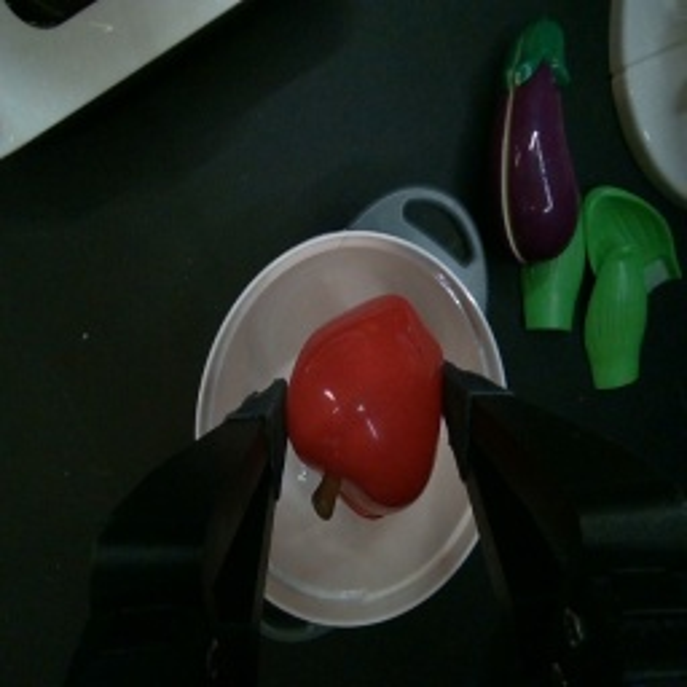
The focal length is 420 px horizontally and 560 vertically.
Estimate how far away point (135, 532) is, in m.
0.072
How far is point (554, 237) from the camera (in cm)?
18.8
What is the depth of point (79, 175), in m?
0.180
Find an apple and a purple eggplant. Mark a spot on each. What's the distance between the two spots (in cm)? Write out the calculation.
Apple: pixel (352, 433), depth ≈ 11.7 cm
Purple eggplant: pixel (535, 175), depth ≈ 18.4 cm
Offset in the image plane ≈ 11.0 cm
Depth offset = 18.4 - 11.7 = 6.7 cm
Distance = √(offset in the image plane² + depth offset²) = √(11.0² + 6.7²) = 12.9 cm
